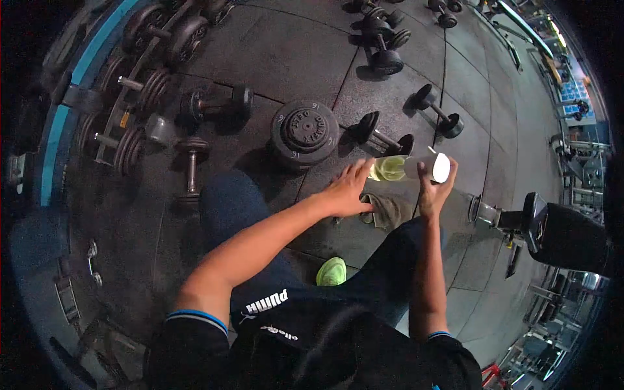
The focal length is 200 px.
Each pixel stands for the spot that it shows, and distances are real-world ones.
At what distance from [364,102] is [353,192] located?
0.518 metres

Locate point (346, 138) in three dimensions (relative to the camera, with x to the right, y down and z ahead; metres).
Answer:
(0.133, -0.233, 0.751)

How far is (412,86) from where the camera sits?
0.787 m

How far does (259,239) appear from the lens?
1.093 feet

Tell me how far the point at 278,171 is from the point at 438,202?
1.642 feet

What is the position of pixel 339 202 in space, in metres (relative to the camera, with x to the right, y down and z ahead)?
(0.054, 0.008, 0.388)

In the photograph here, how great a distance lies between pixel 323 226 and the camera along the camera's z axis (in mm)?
777

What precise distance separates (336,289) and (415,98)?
846 mm

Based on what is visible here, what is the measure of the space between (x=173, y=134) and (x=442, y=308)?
95.6 centimetres

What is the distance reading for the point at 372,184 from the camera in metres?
0.854

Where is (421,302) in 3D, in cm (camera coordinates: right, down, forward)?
(23.4, 22.2, 34.2)

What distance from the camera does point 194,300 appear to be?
0.670 feet

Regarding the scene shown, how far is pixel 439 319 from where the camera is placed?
304mm

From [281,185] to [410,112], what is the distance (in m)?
0.658

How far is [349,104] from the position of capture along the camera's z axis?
73.0 cm

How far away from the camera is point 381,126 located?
0.760 metres

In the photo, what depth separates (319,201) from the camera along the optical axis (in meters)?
0.373
